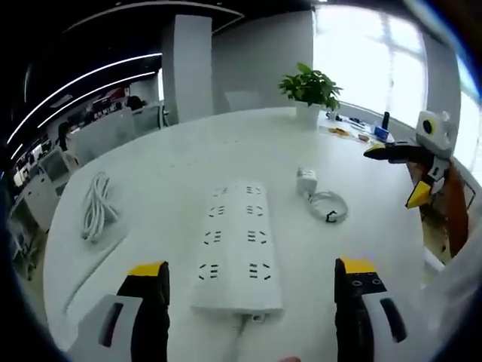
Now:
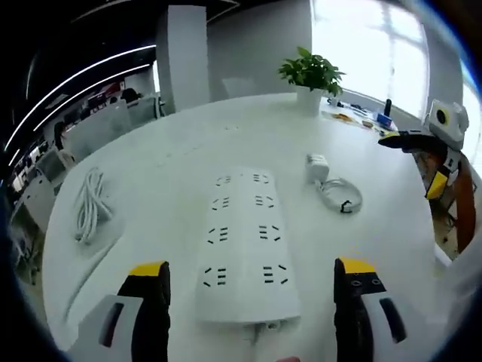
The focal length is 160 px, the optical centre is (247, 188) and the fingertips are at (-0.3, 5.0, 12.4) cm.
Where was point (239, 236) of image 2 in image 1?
[231, 239]
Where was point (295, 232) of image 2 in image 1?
[282, 237]
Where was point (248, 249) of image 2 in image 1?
[238, 249]
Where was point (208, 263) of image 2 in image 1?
[203, 260]
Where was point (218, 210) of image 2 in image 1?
[214, 217]
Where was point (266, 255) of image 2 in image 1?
[253, 255]
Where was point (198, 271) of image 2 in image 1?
[194, 267]
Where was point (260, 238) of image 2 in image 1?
[248, 241]
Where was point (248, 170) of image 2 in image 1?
[243, 183]
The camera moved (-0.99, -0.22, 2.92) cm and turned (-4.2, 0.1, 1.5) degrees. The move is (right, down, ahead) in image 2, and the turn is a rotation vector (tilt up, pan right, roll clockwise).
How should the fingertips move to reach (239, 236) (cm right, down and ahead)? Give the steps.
Same point in image 1: (231, 239)
Lens distortion: small
With the camera's turn undone = (231, 239) rotated by (4.2, -0.1, -1.5) degrees = (232, 227)
Shift in y = 227 - 236 = -9 px, too small to triangulate
Estimated depth ≈ 15.2 cm
Right of the camera = (x - centre x) × depth / focal length = (239 - 247) × 15.2 / 160 = -0.8 cm
Down from the camera = (y - centre y) × depth / focal length = (236 - 188) × 15.2 / 160 = 4.6 cm
Offset = (right, down, depth) - fingertips = (-0.8, 4.6, 15.2) - (-0.3, 5.0, 12.4) = (-0.5, -0.4, 2.8) cm
Between the fingers? no
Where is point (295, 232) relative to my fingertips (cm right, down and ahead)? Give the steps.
Same point in image 1: (282, 237)
Lens distortion: small
With the camera's turn undone = (282, 237) rotated by (4.2, -0.1, -1.5) degrees = (282, 224)
Shift in x = 282 - 295 = -13 px
Pixels from centre = 282 - 247 = 35 px
Depth = (focal length × move right - pixels from centre × move ahead) / shift = (160 × (-0.99) - 35 × 2.92) / (-13) = (-158.4 - 102.2) / (-13) = -260.6 / (-13) = 20.0 cm
Right of the camera ≈ 6.3 cm
Down from the camera ≈ 5.9 cm
Offset = (right, down, depth) - fingertips = (6.3, 5.9, 20.0) - (-0.3, 5.0, 12.4) = (6.6, 0.9, 7.6) cm
Between the fingers? no
